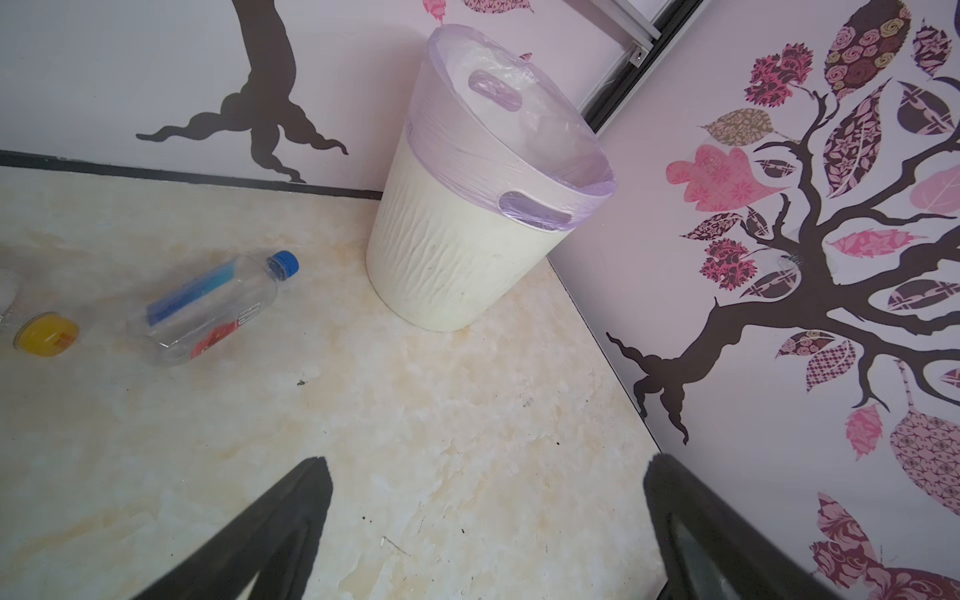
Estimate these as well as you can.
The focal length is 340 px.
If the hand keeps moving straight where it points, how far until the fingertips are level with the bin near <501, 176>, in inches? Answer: About 10.3 inches.
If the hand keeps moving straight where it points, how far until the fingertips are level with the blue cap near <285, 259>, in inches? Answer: About 12.7 inches.
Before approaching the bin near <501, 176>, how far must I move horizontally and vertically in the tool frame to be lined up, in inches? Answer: The in-plane displacement from the gripper axis to the bin near <501, 176> amounts to 0.7 inches right and 1.3 inches up.
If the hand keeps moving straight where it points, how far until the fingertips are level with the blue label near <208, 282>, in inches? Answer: About 10.3 inches.
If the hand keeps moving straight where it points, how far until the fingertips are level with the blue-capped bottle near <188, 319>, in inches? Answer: About 9.5 inches.
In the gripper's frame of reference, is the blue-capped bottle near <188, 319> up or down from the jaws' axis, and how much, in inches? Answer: Shift 4.0 inches down.
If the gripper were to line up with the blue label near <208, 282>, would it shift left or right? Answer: Left!
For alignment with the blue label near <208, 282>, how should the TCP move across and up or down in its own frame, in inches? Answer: It's 11.7 inches left and 2.8 inches down in the gripper's frame.
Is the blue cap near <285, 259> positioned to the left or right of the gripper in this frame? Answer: The answer is left.
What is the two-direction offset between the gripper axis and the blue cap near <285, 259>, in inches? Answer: To line the gripper up with the blue cap near <285, 259> in its own frame, it should move 9.7 inches left and 2.7 inches down.
